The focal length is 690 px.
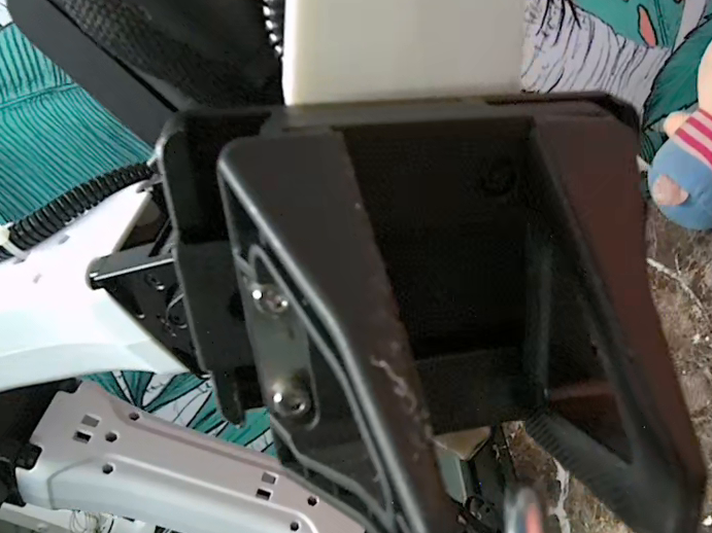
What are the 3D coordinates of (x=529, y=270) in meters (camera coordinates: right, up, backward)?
(0.037, -0.001, -0.146)

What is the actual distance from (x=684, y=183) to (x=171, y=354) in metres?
0.409

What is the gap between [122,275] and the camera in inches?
10.84

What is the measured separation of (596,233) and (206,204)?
0.079m

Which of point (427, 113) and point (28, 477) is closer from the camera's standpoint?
point (427, 113)

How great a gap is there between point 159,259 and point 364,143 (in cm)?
15.3

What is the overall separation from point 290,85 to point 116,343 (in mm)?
178

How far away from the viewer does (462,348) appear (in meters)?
0.153

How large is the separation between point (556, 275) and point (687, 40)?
23.79 inches

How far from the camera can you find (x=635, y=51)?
642mm

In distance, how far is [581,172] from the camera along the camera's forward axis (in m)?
0.123

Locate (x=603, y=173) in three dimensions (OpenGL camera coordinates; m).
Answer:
(0.045, 0.016, -0.123)

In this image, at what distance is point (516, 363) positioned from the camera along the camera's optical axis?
0.154 metres

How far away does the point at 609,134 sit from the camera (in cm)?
13.1

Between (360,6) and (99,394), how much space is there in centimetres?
36.4

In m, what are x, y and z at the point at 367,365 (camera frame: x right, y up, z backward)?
(0.002, -0.013, -0.095)

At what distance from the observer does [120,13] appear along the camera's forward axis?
8.09 inches

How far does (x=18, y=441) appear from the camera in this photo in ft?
1.388

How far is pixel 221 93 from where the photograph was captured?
21.2cm
